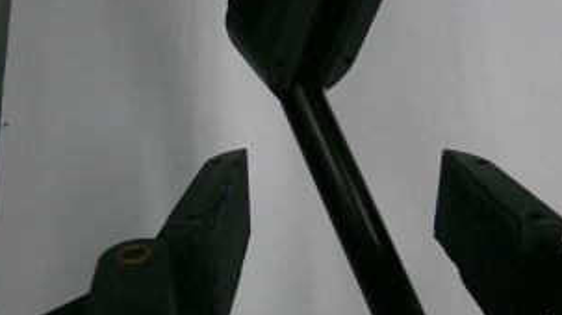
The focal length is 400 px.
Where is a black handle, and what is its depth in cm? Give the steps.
Position in the image: (384, 282)
Opposite edges: (332, 222), (373, 204)
Size in the image = sqrt((373 - 332)^2 + (222 - 204)^2) = 45 px
Physical size ≈ 1.1 cm
Depth = focal length * physical size / size in the image = 400 * 1.1 / 45 = 9.8 cm
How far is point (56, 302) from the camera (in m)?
0.149
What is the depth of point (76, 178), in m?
0.159
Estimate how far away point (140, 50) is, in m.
0.180
